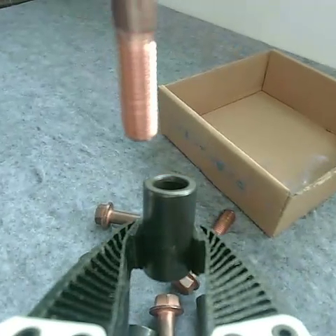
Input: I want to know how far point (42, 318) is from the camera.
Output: That's 8 centimeters.
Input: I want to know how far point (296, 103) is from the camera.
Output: That's 33 centimeters.
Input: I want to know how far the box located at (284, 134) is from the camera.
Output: That's 31 centimeters.
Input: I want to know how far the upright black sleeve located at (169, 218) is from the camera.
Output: That's 10 centimeters.
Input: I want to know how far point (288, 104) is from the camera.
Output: That's 34 centimeters.
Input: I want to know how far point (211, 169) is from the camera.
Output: That's 26 centimeters.
